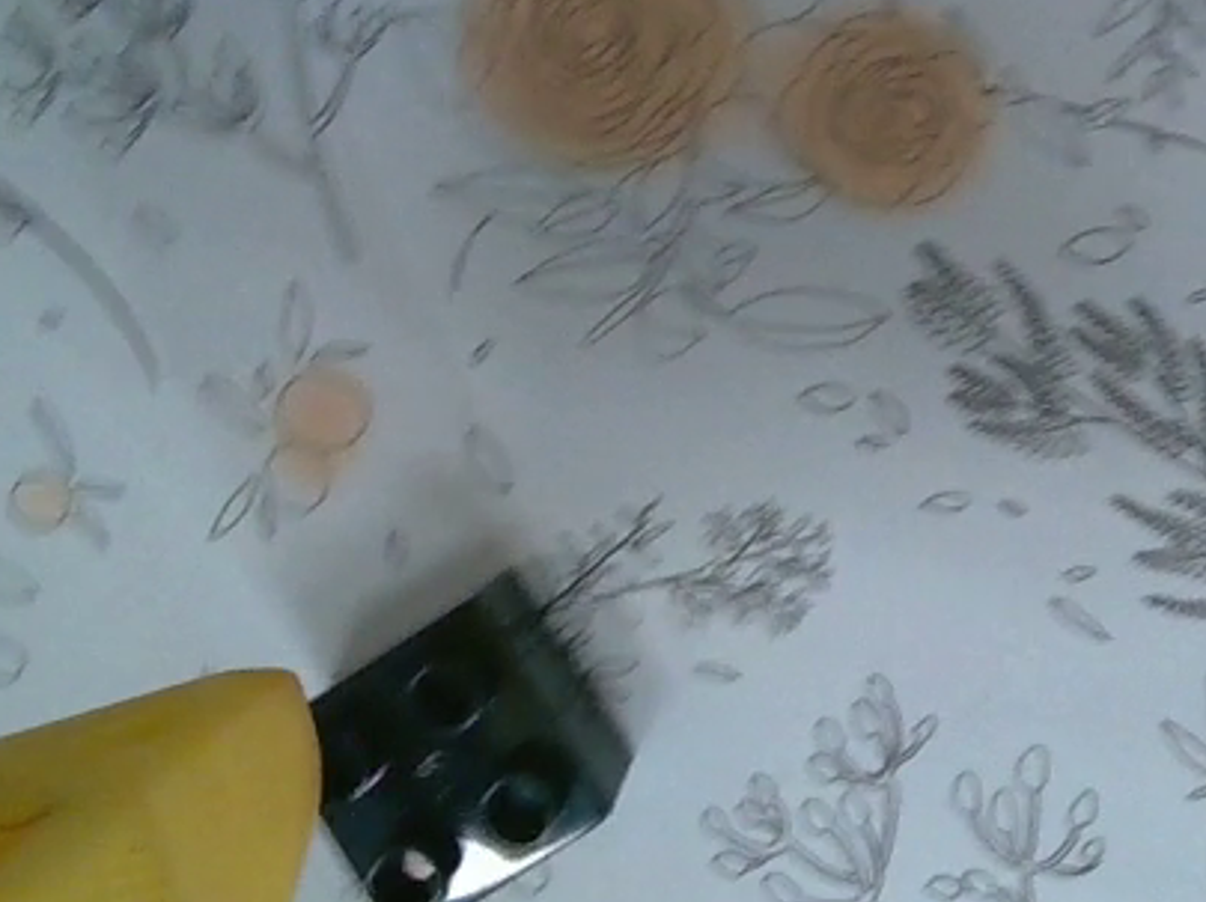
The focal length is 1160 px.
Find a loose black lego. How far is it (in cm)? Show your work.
Position in the image: (469, 754)
Edges: (335, 835), (591, 673)
Size in pixels = sqrt((591 - 335)^2 + (835 - 673)^2) = 303 px
True size: about 3.6 cm
Depth = focal length * true size / size in pixels = 1160 * 3.6 / 303 = 13.8 cm
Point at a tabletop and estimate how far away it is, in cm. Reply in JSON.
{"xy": [1147, 174], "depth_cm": 15.9}
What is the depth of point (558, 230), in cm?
16.1
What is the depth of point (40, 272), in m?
0.16
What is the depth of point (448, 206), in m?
0.16
